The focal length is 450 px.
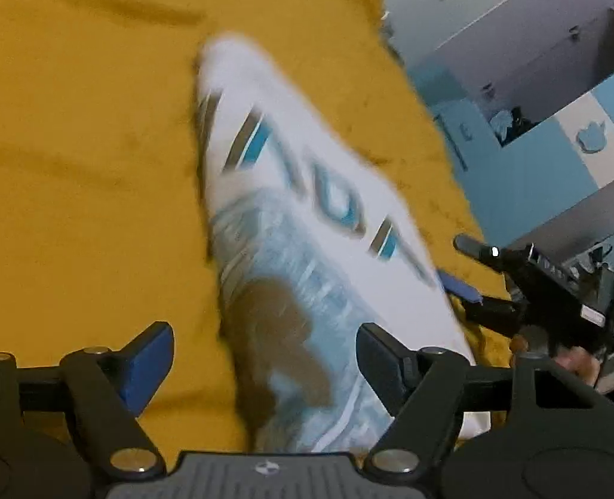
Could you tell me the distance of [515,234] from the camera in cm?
164.3

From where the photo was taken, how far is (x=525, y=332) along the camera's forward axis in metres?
0.406

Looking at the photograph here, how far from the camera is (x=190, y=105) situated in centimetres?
32.9

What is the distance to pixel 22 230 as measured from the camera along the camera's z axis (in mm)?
163

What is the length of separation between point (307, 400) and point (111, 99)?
22.0cm

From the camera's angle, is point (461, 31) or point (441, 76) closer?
point (461, 31)

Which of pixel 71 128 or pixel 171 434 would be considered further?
pixel 71 128

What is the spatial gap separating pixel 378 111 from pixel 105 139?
56.9cm

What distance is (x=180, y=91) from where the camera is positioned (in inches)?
13.03

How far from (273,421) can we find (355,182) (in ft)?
0.906

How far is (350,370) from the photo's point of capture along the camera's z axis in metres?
0.217

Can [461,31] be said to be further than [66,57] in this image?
Yes

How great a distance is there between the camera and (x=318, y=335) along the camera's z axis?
0.220 meters

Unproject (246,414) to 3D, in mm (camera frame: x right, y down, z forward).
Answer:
(-28, 79, 202)

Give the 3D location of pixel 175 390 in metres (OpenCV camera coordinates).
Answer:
(-0.056, 0.062, 0.184)

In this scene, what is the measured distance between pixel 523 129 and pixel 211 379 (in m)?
2.090

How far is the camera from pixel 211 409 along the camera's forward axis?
19.3 centimetres

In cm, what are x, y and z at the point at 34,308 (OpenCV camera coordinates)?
(-10.6, 2.5, 15.2)

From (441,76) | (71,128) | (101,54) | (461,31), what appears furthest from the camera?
(441,76)

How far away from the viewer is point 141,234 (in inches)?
8.73

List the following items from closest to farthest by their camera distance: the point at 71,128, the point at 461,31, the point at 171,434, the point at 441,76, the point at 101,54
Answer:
1. the point at 171,434
2. the point at 71,128
3. the point at 101,54
4. the point at 461,31
5. the point at 441,76

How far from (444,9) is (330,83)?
1.805 m

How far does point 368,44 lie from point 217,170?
88.3 centimetres
